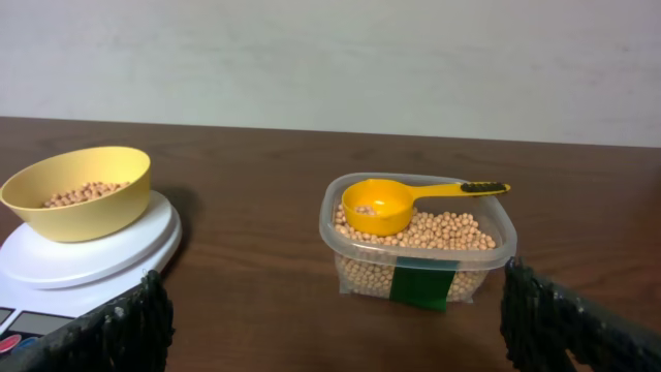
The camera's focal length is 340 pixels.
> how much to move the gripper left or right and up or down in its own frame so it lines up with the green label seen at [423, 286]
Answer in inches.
3.1 in right, 4.6 in down
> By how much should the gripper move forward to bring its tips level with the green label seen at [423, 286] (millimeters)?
142 mm
